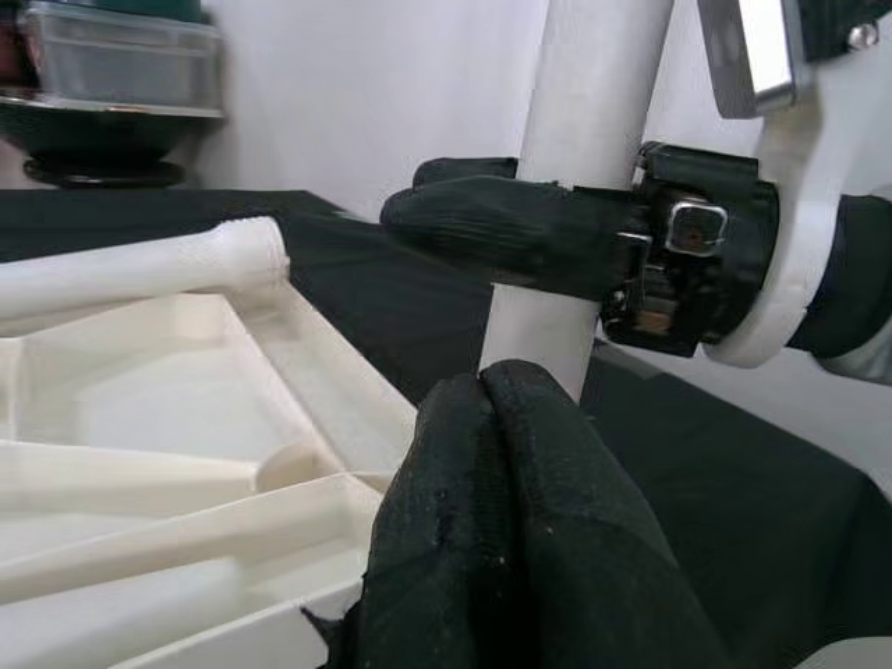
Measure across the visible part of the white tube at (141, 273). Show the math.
Real size ≈ 3.3 cm
Opposite edges: (137, 245), (145, 297)
Apparent size = √((145 - 137)² + (297 - 245)²) = 53 px
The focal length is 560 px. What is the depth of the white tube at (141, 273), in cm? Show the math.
Distance = focal length · real size / apparent size = 560 · 3.3 / 53 = 34.9 cm
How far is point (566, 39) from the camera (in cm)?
14.8
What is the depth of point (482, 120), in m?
0.639
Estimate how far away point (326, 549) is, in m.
0.196
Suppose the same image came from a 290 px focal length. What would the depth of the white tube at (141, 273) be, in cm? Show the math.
Distance = focal length · real size / apparent size = 290 · 3.3 / 53 = 18.1 cm
